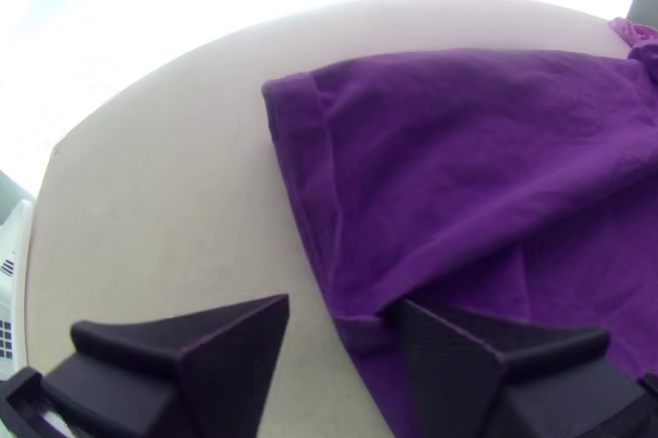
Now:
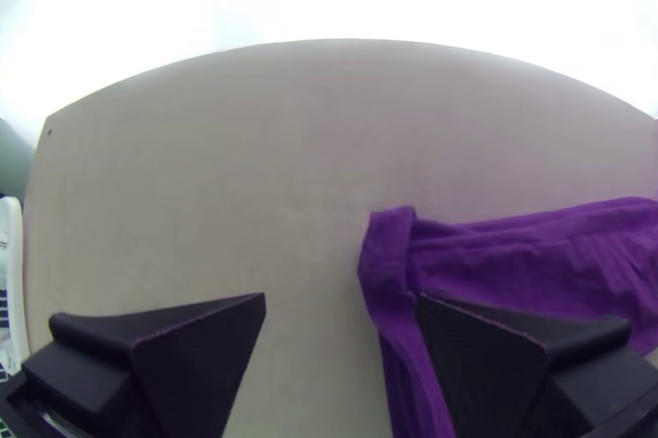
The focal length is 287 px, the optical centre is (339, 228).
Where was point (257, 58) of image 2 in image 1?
[193, 53]
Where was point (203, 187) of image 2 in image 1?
[154, 128]
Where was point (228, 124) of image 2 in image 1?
[173, 91]
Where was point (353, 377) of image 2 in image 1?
[259, 221]
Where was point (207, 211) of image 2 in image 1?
[154, 140]
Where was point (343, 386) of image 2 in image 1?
[250, 233]
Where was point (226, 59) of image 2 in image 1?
[174, 61]
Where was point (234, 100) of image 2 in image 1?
[177, 78]
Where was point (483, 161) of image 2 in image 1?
[369, 47]
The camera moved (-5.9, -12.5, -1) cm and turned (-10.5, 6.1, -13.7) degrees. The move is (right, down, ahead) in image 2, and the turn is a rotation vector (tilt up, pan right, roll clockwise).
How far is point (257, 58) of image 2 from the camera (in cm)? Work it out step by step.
In image 1: (193, 53)
Lens distortion: too large to triangulate
Estimated depth ≈ 18.6 cm
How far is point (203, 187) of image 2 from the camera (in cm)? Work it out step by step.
In image 1: (154, 128)
Lens distortion: too large to triangulate
Estimated depth ≈ 16.3 cm
